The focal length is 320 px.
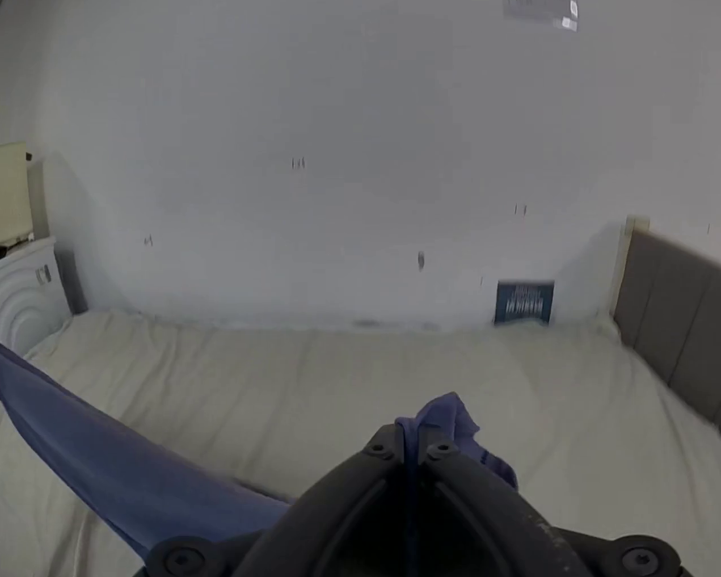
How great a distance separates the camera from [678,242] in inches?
26.91

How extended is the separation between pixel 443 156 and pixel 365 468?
825 millimetres

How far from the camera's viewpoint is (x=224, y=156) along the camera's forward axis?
883mm

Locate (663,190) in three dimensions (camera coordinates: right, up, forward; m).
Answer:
(0.903, 0.309, 0.646)

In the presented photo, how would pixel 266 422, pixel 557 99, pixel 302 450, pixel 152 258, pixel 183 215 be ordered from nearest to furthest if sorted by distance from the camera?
1. pixel 302 450
2. pixel 266 422
3. pixel 557 99
4. pixel 183 215
5. pixel 152 258

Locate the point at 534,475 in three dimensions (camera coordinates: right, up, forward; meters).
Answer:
(0.242, -0.278, 0.371)

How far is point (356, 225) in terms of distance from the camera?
885 mm

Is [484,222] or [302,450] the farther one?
[484,222]

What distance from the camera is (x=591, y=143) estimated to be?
0.666 metres

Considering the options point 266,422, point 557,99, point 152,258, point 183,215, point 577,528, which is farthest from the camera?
point 152,258

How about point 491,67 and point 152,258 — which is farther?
point 152,258

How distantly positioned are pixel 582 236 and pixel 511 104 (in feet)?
1.405

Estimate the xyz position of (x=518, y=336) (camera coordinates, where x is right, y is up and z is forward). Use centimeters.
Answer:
(41.4, -13.0, 77.5)

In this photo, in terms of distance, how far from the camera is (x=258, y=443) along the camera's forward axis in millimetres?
508

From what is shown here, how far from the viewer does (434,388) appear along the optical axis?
61.9cm

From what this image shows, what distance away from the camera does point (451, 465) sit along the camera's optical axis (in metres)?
0.077

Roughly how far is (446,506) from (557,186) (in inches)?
35.58

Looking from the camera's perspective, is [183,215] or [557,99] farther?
[183,215]

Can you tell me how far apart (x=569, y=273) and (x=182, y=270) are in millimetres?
1270

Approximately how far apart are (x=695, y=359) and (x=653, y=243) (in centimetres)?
31.8

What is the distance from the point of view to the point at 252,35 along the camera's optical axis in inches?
28.95

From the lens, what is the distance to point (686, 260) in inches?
16.66

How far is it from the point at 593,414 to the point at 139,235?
57.42 inches
